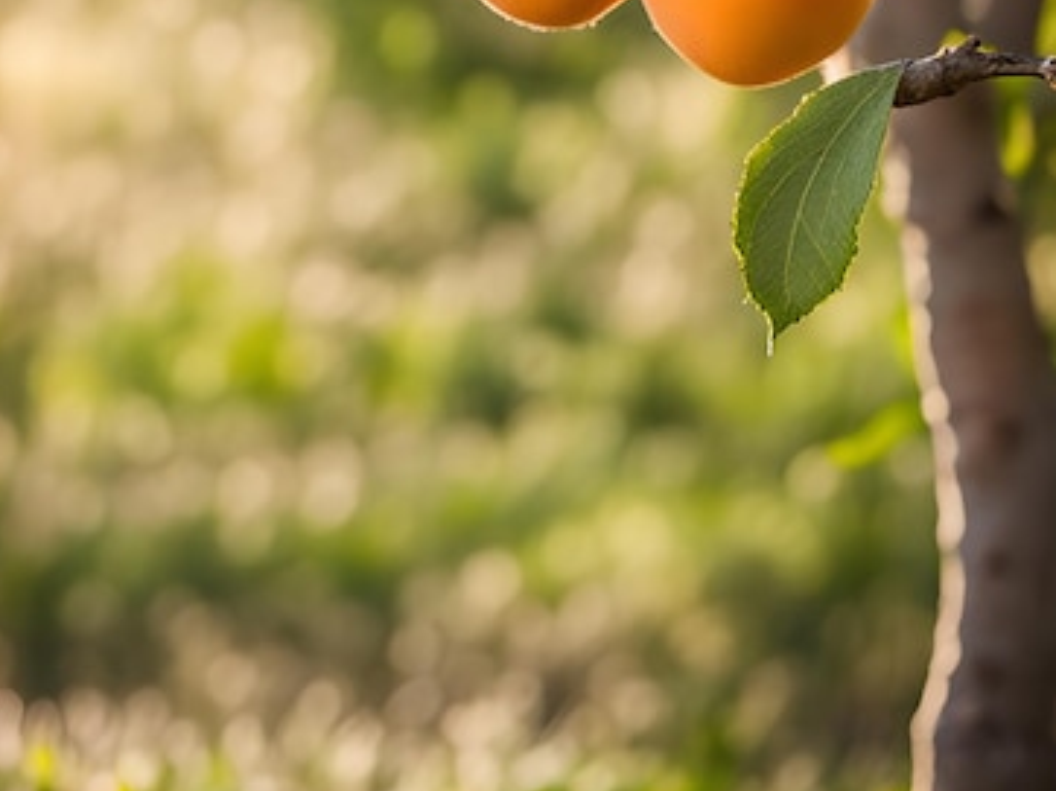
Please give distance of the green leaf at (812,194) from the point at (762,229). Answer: roughly 11 mm
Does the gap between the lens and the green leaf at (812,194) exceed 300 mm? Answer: yes
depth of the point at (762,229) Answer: roughly 604 mm
